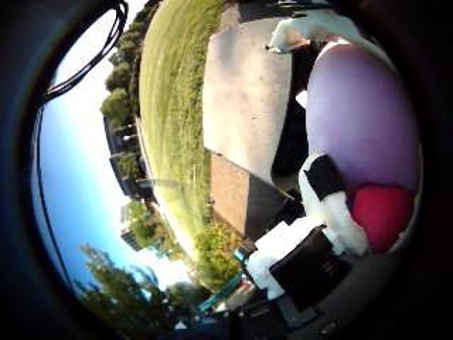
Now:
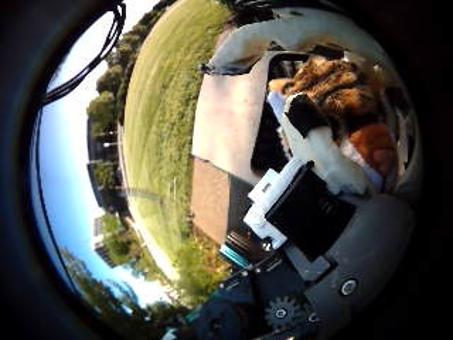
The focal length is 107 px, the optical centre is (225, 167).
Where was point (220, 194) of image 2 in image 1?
[239, 182]
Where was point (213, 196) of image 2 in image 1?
[231, 184]
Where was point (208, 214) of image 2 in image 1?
[228, 201]
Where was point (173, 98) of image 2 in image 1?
[183, 85]
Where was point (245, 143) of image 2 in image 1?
[264, 135]
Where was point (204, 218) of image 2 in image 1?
[224, 205]
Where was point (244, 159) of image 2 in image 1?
[263, 155]
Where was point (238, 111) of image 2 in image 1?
[253, 92]
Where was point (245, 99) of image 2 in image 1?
[261, 77]
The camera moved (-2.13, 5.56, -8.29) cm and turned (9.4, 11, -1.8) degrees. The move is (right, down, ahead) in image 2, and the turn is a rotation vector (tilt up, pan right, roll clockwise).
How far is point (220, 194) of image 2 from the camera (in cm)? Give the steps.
Match in image 1: (239, 182)
Lens distortion: small
Without the rotation = (239, 182) rotated by (-9.4, -11, 1.8) degrees = (218, 201)
Disparity in y = 201 - 194 = 7 px, too small to triangulate
Estimated depth ≈ 133.3 cm
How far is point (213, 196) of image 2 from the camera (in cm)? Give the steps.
Match in image 1: (231, 184)
Lens distortion: small
Without the rotation = (231, 184) rotated by (-9.4, -11, 1.8) degrees = (209, 203)
Disparity in y = 203 - 196 = 7 px, too small to triangulate
Estimated depth ≈ 141.6 cm
